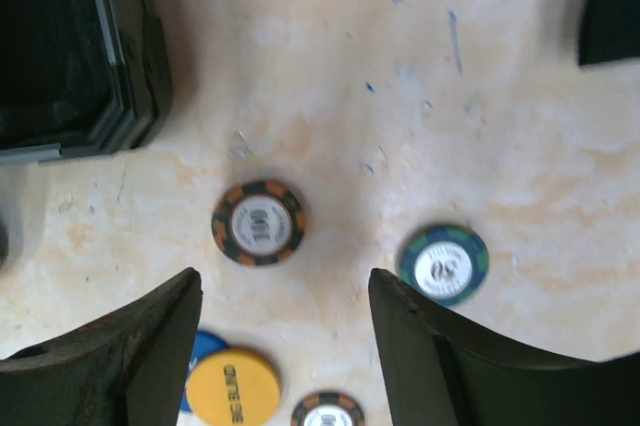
### Which way must you shift to be aligned with the blue disc at (443, 264): left or right?
Right.

### Which way must you shift to be aligned with the yellow disc at (233, 388): left or right?
Left.

### Please estimate how far the blue disc at (443, 264) lies ahead of the gripper tips along its pointing axis.
0.9 inches.

### Need depth of the yellow disc at (233, 388) from the camera.
7.9 inches.

